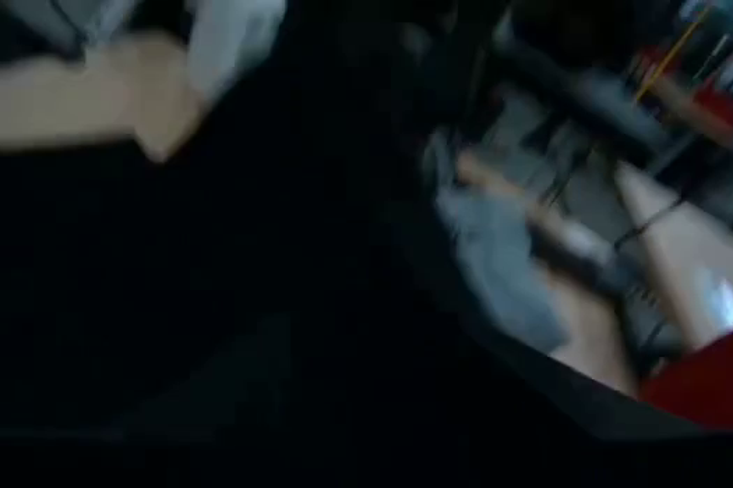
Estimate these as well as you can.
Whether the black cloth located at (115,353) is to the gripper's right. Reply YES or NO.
NO
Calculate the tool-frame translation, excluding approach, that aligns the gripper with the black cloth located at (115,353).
Move the gripper 0.135 m left and 0.093 m down.
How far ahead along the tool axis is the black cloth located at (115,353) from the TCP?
That'd be 0.133 m.
